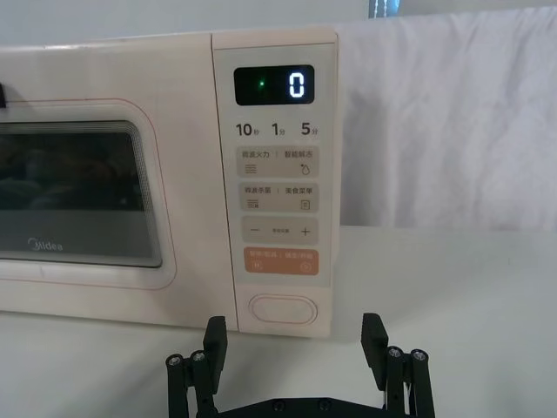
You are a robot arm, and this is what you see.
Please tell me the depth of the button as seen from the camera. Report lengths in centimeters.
Around 28.9 centimetres
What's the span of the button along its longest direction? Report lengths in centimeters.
Around 5.8 centimetres
